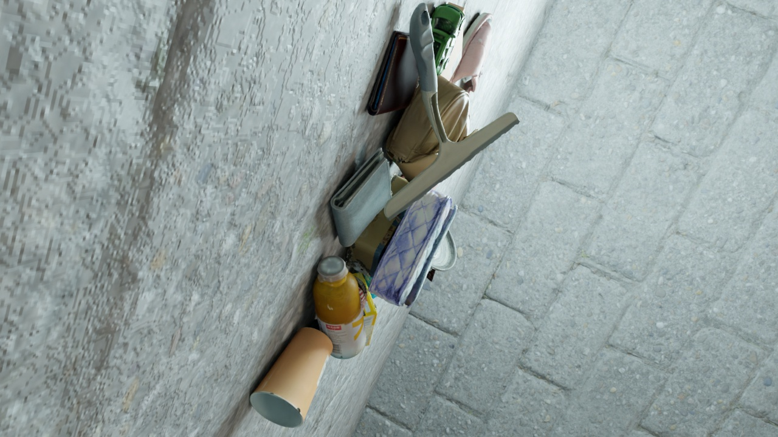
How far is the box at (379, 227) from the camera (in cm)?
93.0
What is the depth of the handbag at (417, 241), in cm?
89.2
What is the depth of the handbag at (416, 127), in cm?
84.8
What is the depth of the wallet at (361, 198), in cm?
74.0
